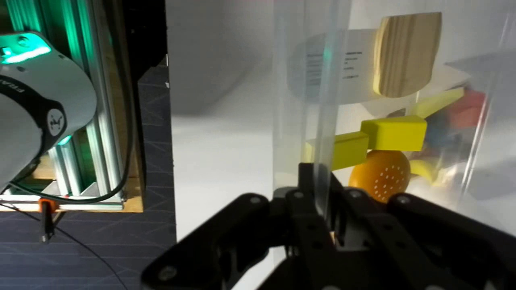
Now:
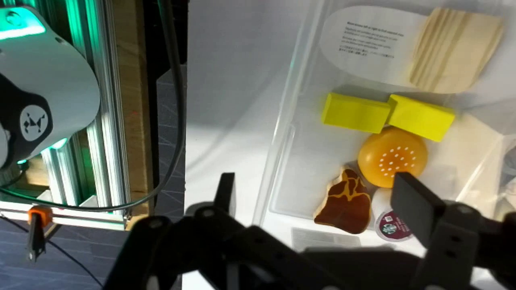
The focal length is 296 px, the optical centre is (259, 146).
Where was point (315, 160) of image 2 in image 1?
[268, 134]
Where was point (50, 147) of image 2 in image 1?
[58, 143]
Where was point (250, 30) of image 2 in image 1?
[211, 44]
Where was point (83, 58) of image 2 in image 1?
[81, 69]
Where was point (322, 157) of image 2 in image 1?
[273, 131]
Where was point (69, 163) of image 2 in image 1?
[71, 157]
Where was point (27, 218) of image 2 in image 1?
[38, 207]
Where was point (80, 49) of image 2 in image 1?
[79, 62]
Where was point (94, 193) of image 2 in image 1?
[94, 181]
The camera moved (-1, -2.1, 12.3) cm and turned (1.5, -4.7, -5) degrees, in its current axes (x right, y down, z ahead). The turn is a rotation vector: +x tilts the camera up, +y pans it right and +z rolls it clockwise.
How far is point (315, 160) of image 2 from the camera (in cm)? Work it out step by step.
In image 1: (268, 134)
Lens distortion: small
Without the rotation = (268, 134) rotated by (-1.5, 4.7, 5) degrees = (293, 144)
Disparity in x = 293 - 315 = -22 px
Pixels from centre = 293 - 259 = 34 px
Depth = (focal length * move right - pixels from centre * move ahead) / disparity = (296 * (-1) - 34 * 12.3) / (-22) = (-296 - 418.2) / (-22) = -714.2 / (-22) = 32.5 cm
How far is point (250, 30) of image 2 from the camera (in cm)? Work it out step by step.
In image 1: (211, 44)
Lens distortion: small
Without the rotation = (211, 44) rotated by (-1.5, 4.7, 5) degrees = (244, 51)
Disparity in y = 51 - 30 = 21 px
Pixels from centre = 51 - 146 = -95 px
Depth = (focal length * move down - pixels from centre * move ahead) / disparity = (296 * (-2.1) - (-95) * 12.3) / 21 = (-621.6 - (-1168.5)) / 21 = 546.9 / 21 = 26.0 cm
